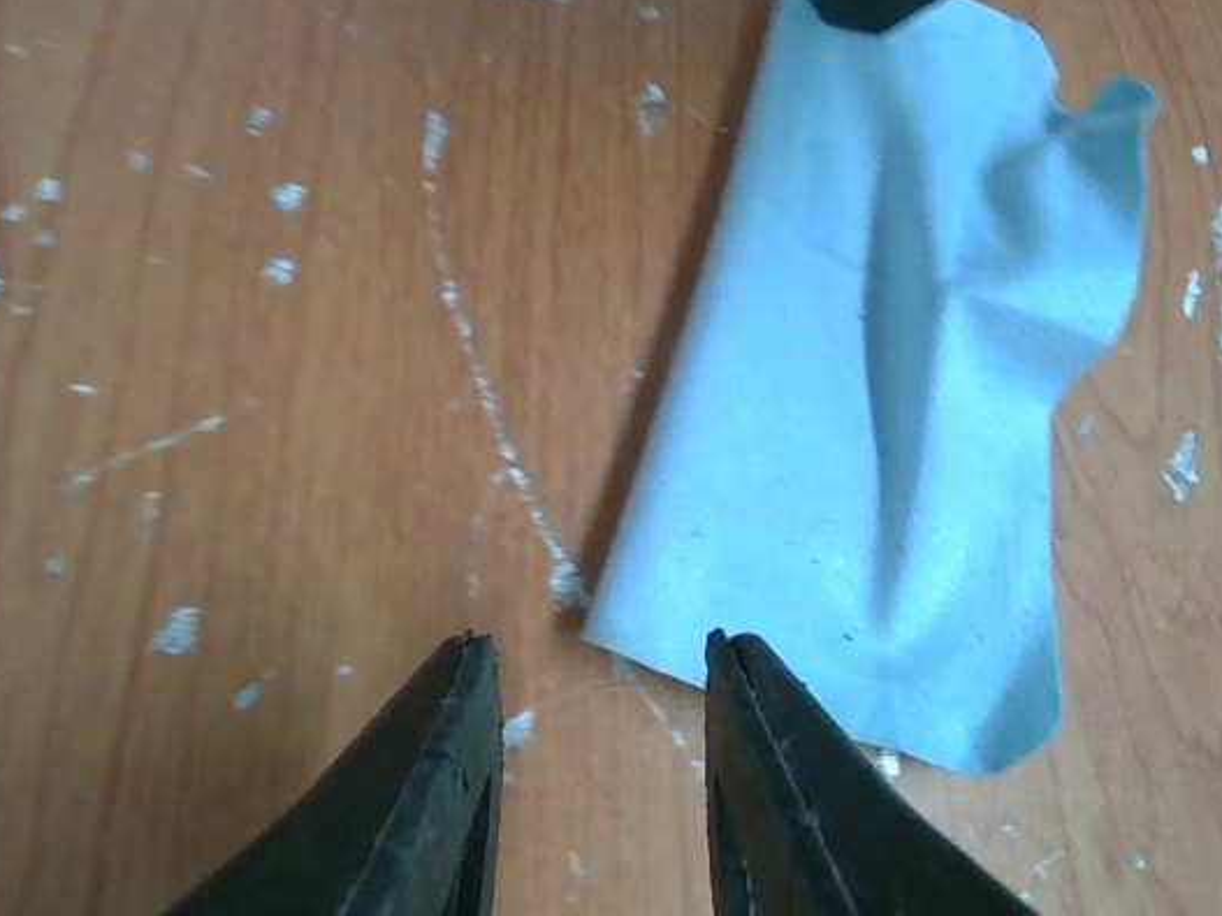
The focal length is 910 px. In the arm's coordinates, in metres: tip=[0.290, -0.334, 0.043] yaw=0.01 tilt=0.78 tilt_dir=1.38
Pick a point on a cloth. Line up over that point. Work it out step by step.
Cloth: pixel (919, 272)
Going straight down, the gripper lands at: (556, 688)
Gap right in the picture ≈ 0.057 m
Gap up in the picture ≈ 0.063 m
Picture right, in the arm's axes = (cos(yaw), sin(yaw)) = (cos(0.01), sin(0.01)) = (1.000, 0.010)
Picture up, in the arm's axes = (-sin(yaw), cos(yaw)) = (-0.010, 1.000)
Move = gap right × picture right + gap up × picture up = 0.057 × (1.000, 0.010) + 0.063 × (-0.010, 1.000) = (0.056, 0.064) m
New position = tip + move = (0.290, -0.334) + (0.056, 0.064) = (0.346, -0.270) m
Distance to move = √(0.056² + 0.064²) = 0.085 m
Lined up before the move (within 0.02 m)? 0.085 ≥ 0.02, so no
